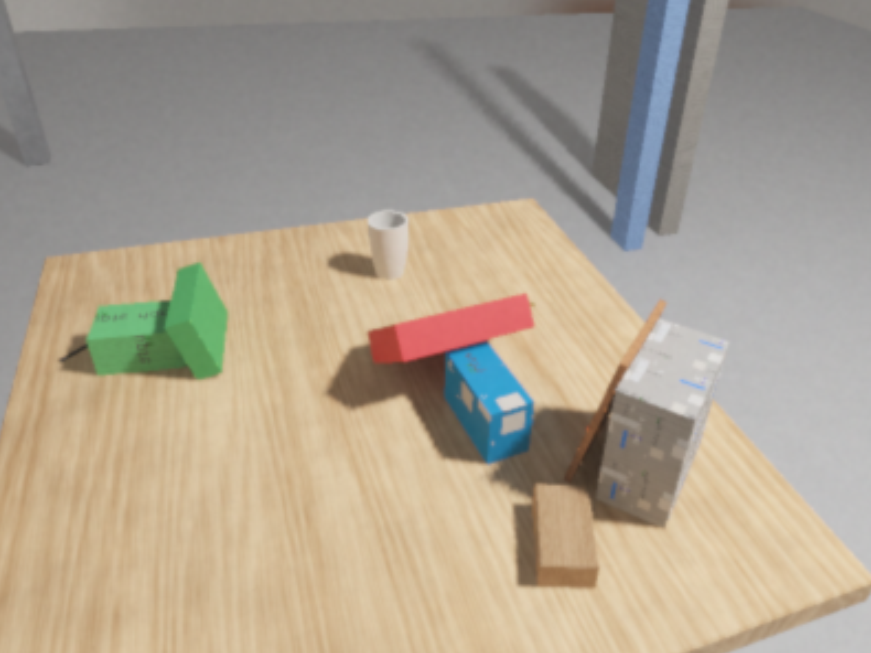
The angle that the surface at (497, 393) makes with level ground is 0°.
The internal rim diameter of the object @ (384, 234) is 0.043 metres.
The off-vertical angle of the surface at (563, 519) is 90°.
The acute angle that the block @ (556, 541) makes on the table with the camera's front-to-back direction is 3°.
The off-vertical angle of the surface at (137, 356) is 0°.
